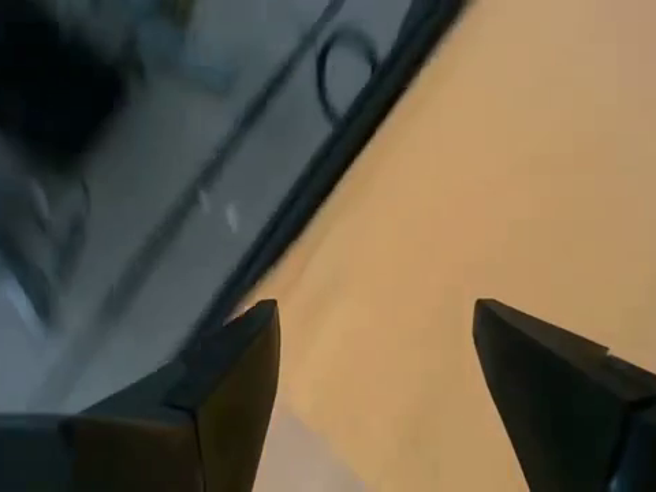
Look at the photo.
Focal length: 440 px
10 cm — is point 655,278 closer than that to the camera? (yes/no)
Answer: no
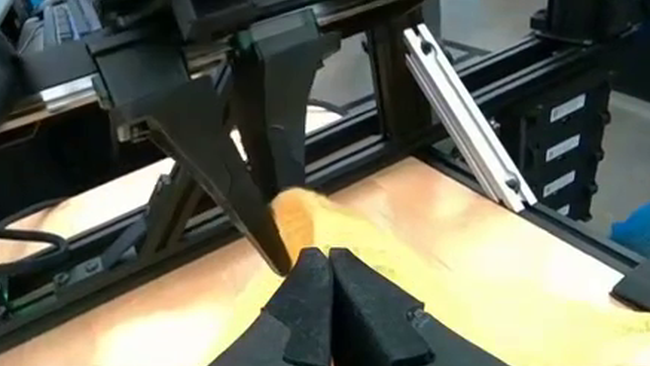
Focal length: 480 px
70 cm — is point 540,216 closer than that to the camera? (yes/no)
Answer: yes
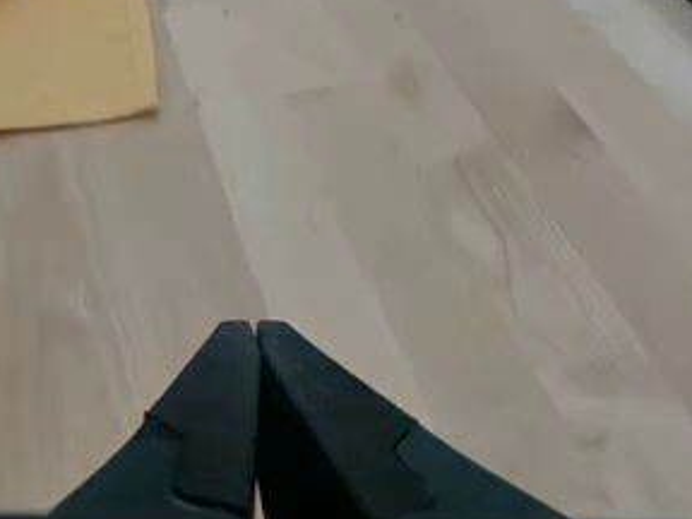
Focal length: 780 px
29 cm — is point 621,30 closer than that to the camera? (yes/no)
Answer: no
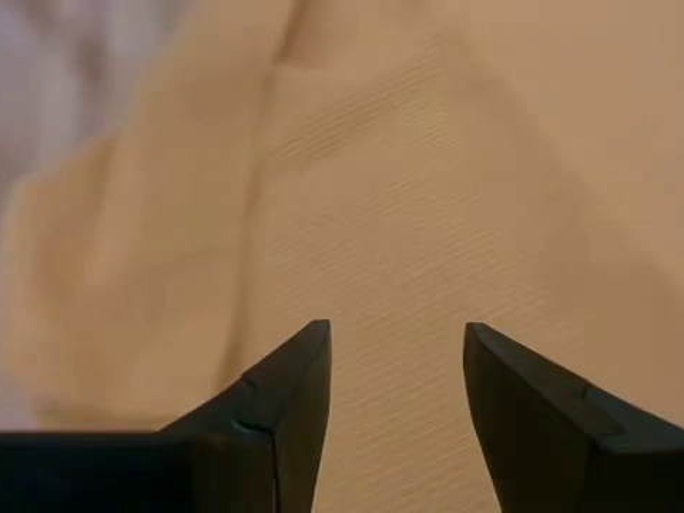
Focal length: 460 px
30 cm — is point 602,101 closer than that to the camera? (yes/no)
Answer: yes
